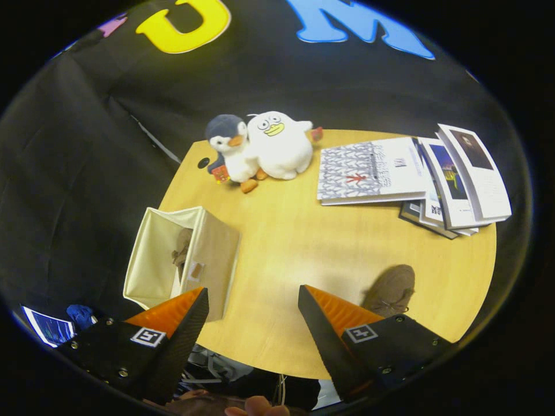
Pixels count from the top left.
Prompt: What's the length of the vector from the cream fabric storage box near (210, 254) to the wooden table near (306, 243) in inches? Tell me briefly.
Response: I'd say 8 in.

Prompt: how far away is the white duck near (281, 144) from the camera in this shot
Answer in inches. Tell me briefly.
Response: Maybe 16 in.

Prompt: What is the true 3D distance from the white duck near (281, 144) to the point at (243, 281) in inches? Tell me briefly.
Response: About 14 in apart.

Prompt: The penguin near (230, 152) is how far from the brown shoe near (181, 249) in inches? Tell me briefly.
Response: That's roughly 12 in.

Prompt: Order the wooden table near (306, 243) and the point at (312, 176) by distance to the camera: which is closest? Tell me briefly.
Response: The wooden table near (306, 243) is the nearer one.

